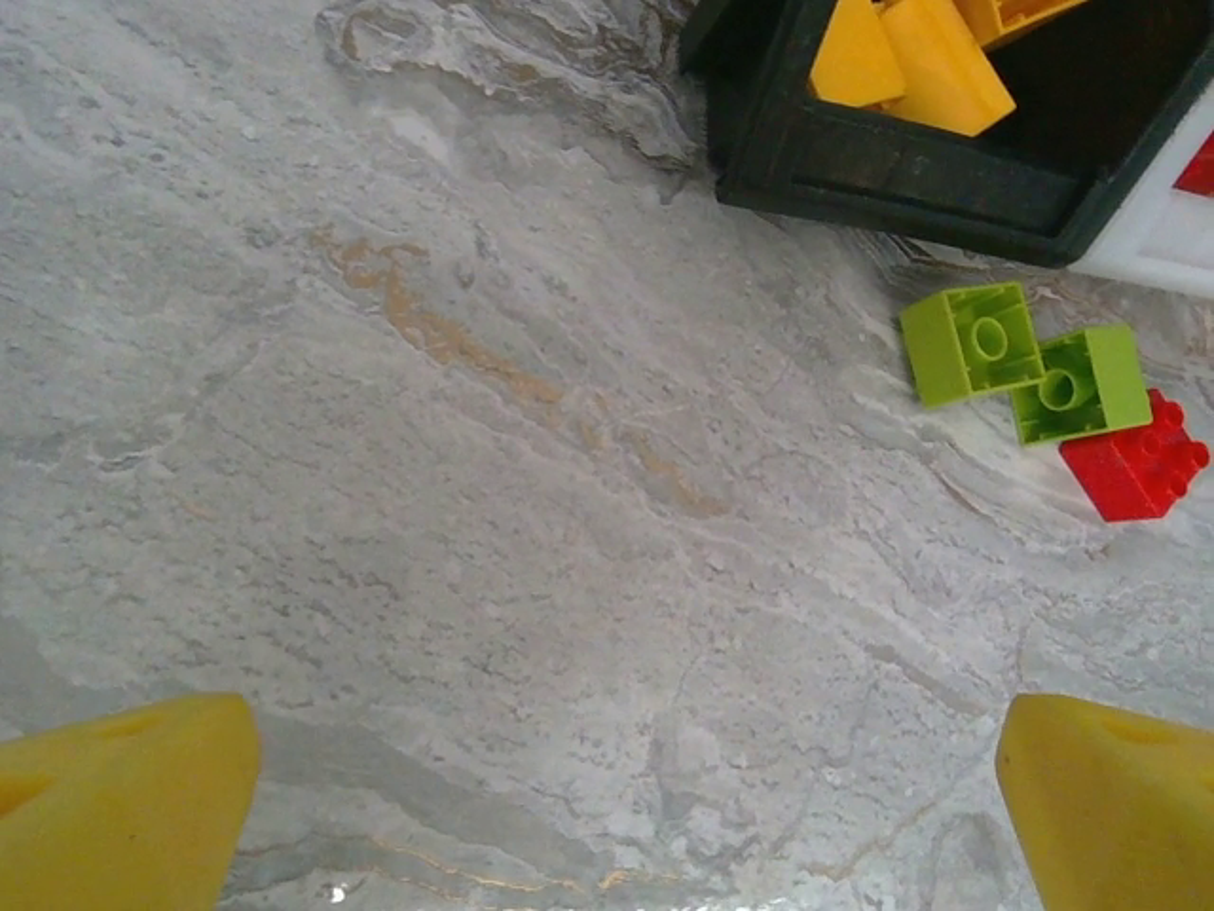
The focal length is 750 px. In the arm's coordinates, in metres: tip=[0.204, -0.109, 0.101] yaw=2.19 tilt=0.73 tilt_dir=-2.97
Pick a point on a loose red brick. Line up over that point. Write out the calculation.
Loose red brick: at (1135, 456)
Where the gripper would land: (490, 677)
Error right in the picture ~ 0.197 m
Error up in the picture ~ 0.061 m
Picture right, in the arm's axes = (cos(yaw), sin(yaw)) = (cos(2.19), sin(2.19)) = (-0.580, 0.814)
Picture up, in the arm's axes = (-sin(yaw), cos(yaw)) = (-0.814, -0.580)
Move = error right * picture right + error up * picture up = 0.197 * (-0.580, 0.814) + 0.061 * (-0.814, -0.580) = (-0.164, 0.125) m
Goal = tip + move = (0.204, -0.109) + (-0.164, 0.125) = (0.040, 0.016) m
Distance to move = sqrt((-0.164)**2 + 0.125**2) = 0.206 m
Already lined up (within 0.02 m)? 0.206 >= 0.02, so no
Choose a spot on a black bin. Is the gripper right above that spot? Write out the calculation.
Black bin: at (892, 181)
Where the gripper would land: (490, 677)
Error right in the picture ~ 0.095 m
Error up in the picture ~ 0.126 m
Picture right, in the arm's axes = (cos(yaw), sin(yaw)) = (cos(2.19), sin(2.19)) = (-0.580, 0.814)
Picture up, in the arm's axes = (-sin(yaw), cos(yaw)) = (-0.814, -0.580)
Move = error right * picture right + error up * picture up = 0.095 * (-0.580, 0.814) + 0.126 * (-0.814, -0.580) = (-0.158, 0.004) m
Goal = tip + move = (0.204, -0.109) + (-0.158, 0.004) = (0.046, -0.105) m
Distance to move = sqrt((-0.158)**2 + 0.004**2) = 0.158 m
Lined up (within 0.02 m)? 0.158 >= 0.02, so no
